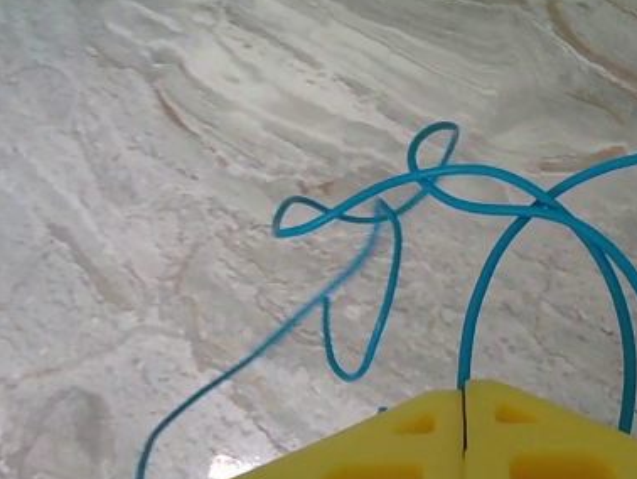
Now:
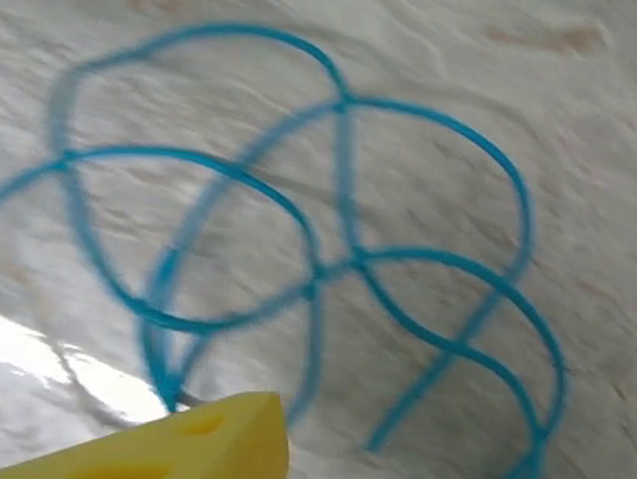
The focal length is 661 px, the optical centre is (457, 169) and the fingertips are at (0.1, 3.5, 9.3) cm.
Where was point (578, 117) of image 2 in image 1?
[618, 216]
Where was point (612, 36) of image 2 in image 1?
[634, 151]
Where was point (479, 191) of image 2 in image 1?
[553, 282]
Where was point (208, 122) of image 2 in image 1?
[361, 261]
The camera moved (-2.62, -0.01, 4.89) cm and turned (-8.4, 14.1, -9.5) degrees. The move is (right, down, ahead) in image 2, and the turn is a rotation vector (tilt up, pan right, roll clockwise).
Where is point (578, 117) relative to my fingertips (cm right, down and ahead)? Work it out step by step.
Match in image 1: (618, 216)
Lens distortion: small
Without the rotation = (618, 216) rotated by (8.4, -14.1, 9.5) degrees = (451, 131)
Parallax in x = 451 - 578 = -127 px
Pixels from centre = 451 - 457 = -6 px
Depth = (focal length × move right - pixels from centre × move ahead) / parallax = (661 × (-2.62) - (-6) × 4.89) / (-127) = (-1731.82 - (-29.34)) / (-127) = -1702.48 / (-127) = 13.4 cm
Right of the camera = (x - centre x) × depth / focal length = (578 - 457) × 13.4 / 661 = 2.5 cm
Down from the camera = (y - centre y) × depth / focal length = (117 - 169) × 13.4 / 661 = -1.1 cm
Offset = (right, down, depth) - fingertips = (2.5, -1.1, 13.4) - (0.1, 3.5, 9.3) = (2.4, -4.6, 4.1) cm
Would closing now pinch that exact spot? no
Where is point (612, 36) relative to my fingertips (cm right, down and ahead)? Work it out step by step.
Match in image 1: (634, 151)
Lens distortion: small
Without the rotation = (634, 151) rotated by (8.4, -14.1, 9.5) degrees = (477, 71)
Parallax in x = 477 - 612 = -135 px
Pixels from centre = 477 - 457 = 20 px
Depth = (focal length × move right - pixels from centre × move ahead) / parallax = (661 × (-2.62) - 20 × 4.89) / (-135) = (-1731.82 - 97.8) / (-135) = -1829.62 / (-135) = 13.6 cm
Right of the camera = (x - centre x) × depth / focal length = (612 - 457) × 13.6 / 661 = 3.2 cm
Down from the camera = (y - centre y) × depth / focal length = (36 - 169) × 13.6 / 661 = -2.7 cm
Offset = (right, down, depth) - fingertips = (3.2, -2.7, 13.6) - (0.1, 3.5, 9.3) = (3.1, -6.2, 4.3) cm
Would closing now pinch that exact spot? no
